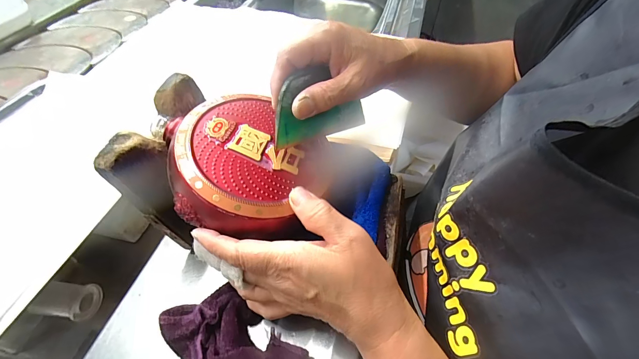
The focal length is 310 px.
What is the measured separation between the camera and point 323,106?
0.806 ft

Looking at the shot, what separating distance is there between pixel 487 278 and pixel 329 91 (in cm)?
17.0

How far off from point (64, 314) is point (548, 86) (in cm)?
42.5

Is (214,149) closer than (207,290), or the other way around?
(214,149)

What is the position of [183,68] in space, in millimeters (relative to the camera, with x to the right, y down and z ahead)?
(-305, -249, 691)

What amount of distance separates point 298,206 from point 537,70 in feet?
0.679

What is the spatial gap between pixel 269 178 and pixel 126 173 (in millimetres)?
108

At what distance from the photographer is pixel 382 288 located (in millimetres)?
200

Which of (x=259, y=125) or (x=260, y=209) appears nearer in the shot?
(x=260, y=209)

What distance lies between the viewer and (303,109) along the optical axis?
24.4 cm

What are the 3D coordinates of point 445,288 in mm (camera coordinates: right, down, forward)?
(93, 81, 229)

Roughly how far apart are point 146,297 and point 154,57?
0.504m

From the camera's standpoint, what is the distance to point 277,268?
0.679 feet

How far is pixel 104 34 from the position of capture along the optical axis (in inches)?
23.39

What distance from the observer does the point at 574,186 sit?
0.142 metres

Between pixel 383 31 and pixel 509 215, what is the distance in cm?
54.3

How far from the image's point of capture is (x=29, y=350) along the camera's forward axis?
0.276 meters

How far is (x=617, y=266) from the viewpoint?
0.461 ft

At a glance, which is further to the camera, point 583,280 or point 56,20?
point 56,20

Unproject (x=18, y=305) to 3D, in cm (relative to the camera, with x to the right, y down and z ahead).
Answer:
(-22.4, 9.4, 23.0)

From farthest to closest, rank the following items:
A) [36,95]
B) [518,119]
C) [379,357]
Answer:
1. [36,95]
2. [518,119]
3. [379,357]

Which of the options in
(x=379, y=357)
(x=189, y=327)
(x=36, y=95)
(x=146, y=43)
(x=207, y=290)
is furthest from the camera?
(x=146, y=43)

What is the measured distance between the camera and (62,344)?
27.6cm
